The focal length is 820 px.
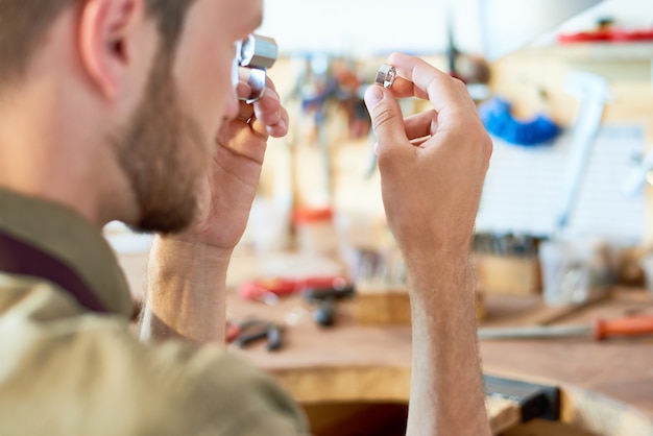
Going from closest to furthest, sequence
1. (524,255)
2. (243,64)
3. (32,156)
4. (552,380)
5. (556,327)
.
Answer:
(32,156), (243,64), (552,380), (556,327), (524,255)

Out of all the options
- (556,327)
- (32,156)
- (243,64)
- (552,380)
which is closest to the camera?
(32,156)

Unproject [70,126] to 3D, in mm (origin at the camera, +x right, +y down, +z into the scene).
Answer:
(-174, -62, 556)

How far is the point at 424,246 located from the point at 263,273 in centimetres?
119

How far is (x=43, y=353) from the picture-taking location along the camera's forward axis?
45cm

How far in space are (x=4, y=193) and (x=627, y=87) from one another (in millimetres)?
1631

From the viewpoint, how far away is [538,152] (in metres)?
2.02

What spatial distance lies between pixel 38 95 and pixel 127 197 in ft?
0.32

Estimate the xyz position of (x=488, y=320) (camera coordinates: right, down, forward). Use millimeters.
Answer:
(321, 203, 1619)

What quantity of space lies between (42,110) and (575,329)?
3.92 feet

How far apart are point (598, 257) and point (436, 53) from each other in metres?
0.75

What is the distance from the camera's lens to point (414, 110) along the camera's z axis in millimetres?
2217

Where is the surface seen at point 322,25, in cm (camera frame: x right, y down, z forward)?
(-1, -57, 242)

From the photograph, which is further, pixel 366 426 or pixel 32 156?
pixel 366 426

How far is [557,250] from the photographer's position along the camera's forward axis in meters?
1.81

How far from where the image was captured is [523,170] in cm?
206

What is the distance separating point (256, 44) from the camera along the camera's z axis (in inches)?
35.0

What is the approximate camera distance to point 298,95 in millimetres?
2363

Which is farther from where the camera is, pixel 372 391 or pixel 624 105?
pixel 624 105

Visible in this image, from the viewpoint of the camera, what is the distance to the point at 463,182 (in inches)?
35.9

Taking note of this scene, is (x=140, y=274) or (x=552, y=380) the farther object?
(x=140, y=274)

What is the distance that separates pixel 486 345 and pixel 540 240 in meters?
0.56

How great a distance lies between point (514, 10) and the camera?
1.21 meters
